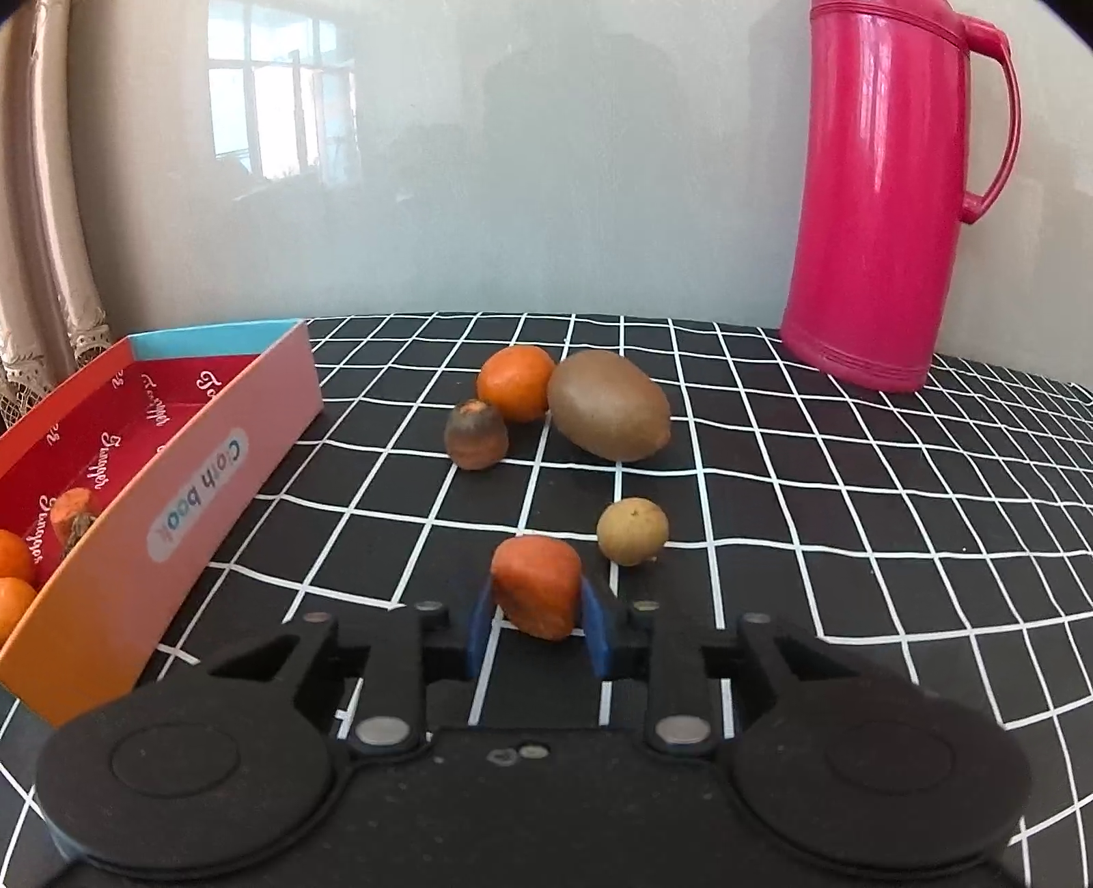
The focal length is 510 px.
**Work out how far the kiwi at x=609, y=408 is from the small brown fruit at x=476, y=436.**
6 centimeters.

**What gripper opening do I need for the small round fruit at x=632, y=529?**
3 centimeters.

**how wide would u say the small brown fruit at x=476, y=436 is**
3 centimeters.

**3 centimeters of clearance, enough for the kiwi at x=609, y=408? (Y/N)**
N.

